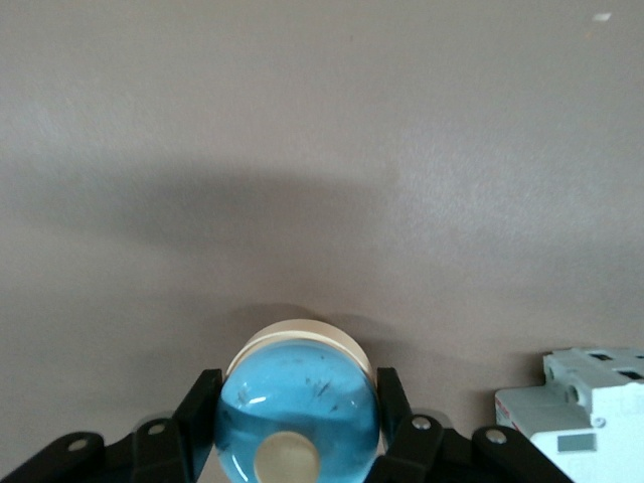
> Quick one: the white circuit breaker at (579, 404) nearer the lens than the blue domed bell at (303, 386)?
No.
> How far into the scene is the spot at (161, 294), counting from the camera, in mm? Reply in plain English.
The distance from the camera to the spot at (161, 294) is 180 millimetres.
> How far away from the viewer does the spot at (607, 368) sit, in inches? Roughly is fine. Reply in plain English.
The spot at (607, 368) lies at roughly 6 inches from the camera.
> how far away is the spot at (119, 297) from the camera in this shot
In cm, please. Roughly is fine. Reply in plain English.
Relative to the camera, the spot at (119, 297) sits at a depth of 18 centimetres.
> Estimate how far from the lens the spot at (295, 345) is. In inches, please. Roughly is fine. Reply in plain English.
In camera coordinates, the spot at (295, 345) has a depth of 5 inches.
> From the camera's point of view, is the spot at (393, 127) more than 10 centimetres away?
Yes.
